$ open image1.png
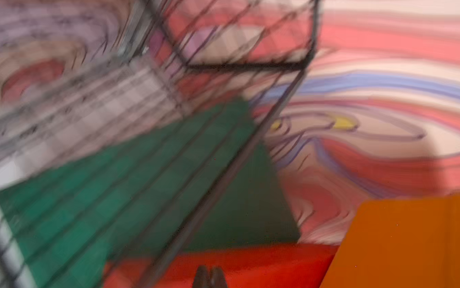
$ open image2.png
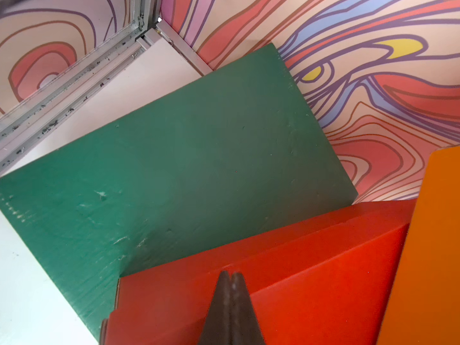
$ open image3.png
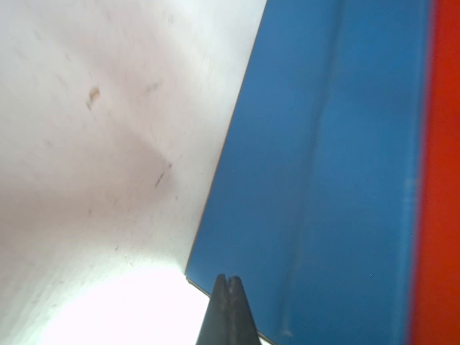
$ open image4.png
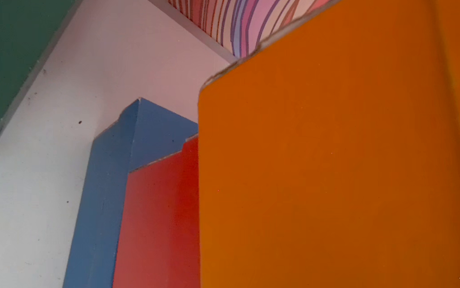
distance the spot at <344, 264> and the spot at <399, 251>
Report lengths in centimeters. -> 1.3
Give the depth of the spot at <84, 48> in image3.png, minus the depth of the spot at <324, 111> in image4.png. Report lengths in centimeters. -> 2.2
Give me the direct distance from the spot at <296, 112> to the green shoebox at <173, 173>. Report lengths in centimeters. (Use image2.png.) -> 19.1
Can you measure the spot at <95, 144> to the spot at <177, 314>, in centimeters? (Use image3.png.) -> 11.5
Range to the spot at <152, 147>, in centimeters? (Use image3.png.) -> 13.7
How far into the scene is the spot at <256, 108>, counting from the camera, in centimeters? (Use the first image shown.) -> 40.7
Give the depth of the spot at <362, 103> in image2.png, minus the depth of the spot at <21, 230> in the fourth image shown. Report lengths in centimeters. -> 5.1
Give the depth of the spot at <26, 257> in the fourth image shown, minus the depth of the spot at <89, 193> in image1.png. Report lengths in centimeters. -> 4.8
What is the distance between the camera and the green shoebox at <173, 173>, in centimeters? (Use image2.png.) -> 21.4
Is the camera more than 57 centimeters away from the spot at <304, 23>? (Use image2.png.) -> nope
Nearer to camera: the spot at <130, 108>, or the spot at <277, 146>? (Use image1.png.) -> spot at <130, 108>
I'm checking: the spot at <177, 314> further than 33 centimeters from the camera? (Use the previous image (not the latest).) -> nope
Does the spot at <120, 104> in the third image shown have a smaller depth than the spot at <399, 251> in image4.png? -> nope
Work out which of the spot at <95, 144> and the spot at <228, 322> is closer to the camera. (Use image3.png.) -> spot at <228, 322>
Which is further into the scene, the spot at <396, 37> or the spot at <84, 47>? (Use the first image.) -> spot at <84, 47>
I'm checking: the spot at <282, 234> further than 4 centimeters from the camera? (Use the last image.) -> yep
